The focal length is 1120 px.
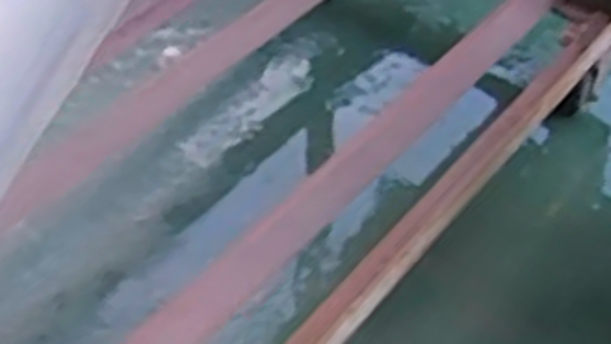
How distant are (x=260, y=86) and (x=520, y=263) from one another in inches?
16.45

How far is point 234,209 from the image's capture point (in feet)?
4.15

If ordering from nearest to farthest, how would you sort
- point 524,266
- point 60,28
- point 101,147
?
point 60,28, point 524,266, point 101,147

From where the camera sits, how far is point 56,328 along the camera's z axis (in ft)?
3.76

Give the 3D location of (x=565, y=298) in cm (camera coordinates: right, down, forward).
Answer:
(27.4, 13.3, 117.1)

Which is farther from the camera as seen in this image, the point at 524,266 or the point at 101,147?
the point at 101,147

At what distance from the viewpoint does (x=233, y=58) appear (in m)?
1.46

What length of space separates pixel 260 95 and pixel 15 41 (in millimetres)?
1122

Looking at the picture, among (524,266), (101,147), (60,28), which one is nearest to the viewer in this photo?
(60,28)

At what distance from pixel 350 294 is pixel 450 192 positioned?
17.7 cm

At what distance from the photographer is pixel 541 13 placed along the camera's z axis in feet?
4.54

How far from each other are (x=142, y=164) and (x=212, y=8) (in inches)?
10.78

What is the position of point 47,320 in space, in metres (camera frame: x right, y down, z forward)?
(-0.258, 0.149, 1.155)

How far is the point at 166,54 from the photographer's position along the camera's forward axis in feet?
4.79

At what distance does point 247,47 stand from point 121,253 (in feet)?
1.26

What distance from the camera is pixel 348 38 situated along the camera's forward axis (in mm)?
1494

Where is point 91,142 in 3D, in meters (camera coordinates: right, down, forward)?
(-0.254, -0.036, 1.359)

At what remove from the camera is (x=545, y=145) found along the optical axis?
1.40 m

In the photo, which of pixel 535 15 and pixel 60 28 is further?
pixel 535 15

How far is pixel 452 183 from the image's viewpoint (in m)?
1.14

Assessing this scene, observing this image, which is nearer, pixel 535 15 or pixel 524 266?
pixel 524 266

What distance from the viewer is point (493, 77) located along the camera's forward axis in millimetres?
1524

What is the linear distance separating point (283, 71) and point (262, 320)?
0.40m
